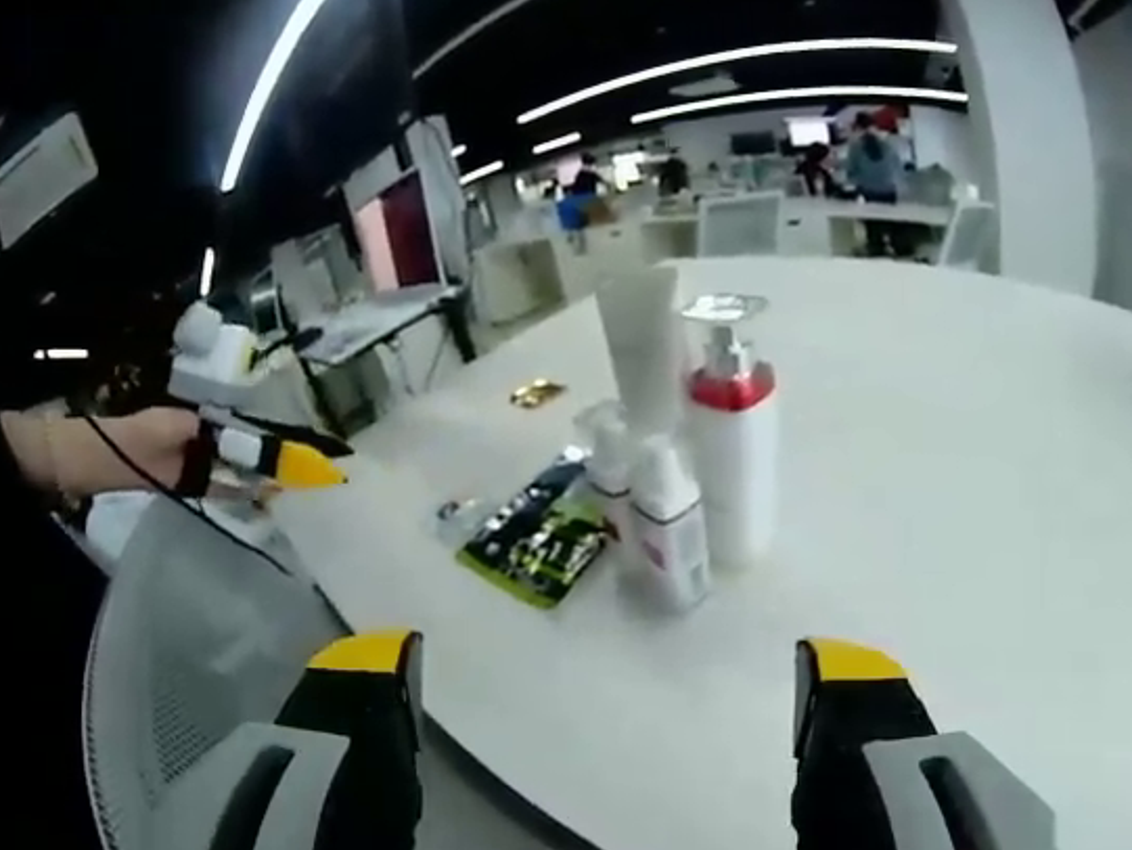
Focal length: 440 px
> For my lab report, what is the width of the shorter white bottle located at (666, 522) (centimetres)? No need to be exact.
About 4 cm across.
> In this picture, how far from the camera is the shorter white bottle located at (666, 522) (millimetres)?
Roughly 204 mm from the viewpoint.
